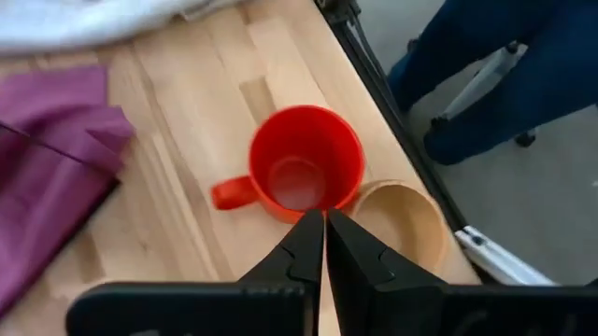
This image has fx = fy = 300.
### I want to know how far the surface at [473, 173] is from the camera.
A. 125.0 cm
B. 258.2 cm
A

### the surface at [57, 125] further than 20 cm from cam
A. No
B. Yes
B

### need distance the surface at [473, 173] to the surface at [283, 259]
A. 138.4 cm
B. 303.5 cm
A

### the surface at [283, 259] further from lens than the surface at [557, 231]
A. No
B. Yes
A

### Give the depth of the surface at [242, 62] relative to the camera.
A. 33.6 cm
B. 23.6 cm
A

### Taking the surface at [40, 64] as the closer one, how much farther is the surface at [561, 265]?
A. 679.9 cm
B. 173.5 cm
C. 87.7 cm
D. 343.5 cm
C

